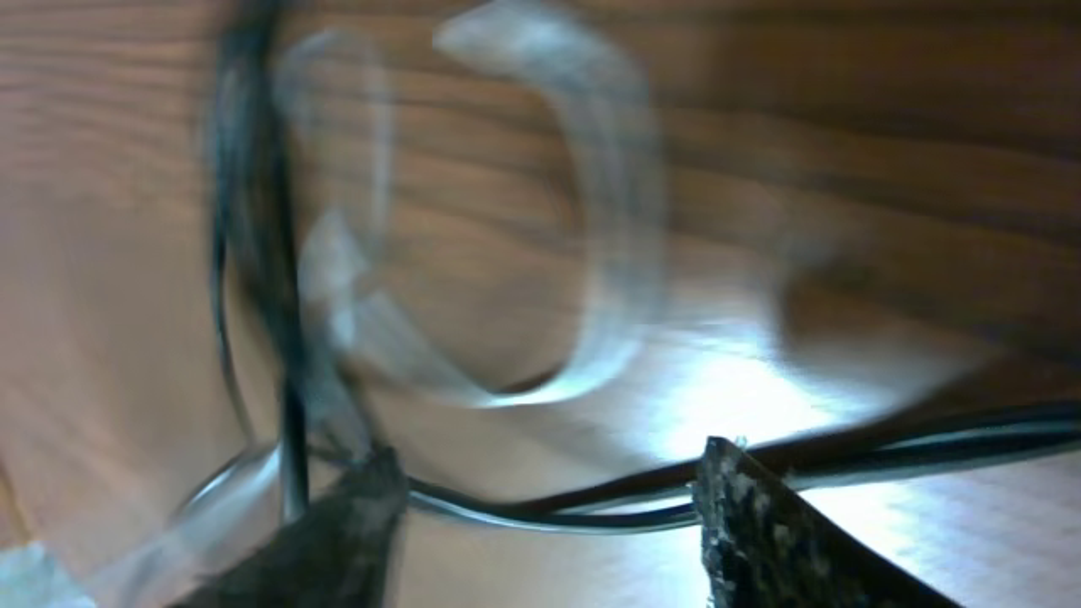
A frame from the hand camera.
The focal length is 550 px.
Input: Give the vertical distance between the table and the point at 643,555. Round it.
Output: Approximately 0 inches
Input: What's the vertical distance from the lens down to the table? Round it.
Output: Approximately 4 inches
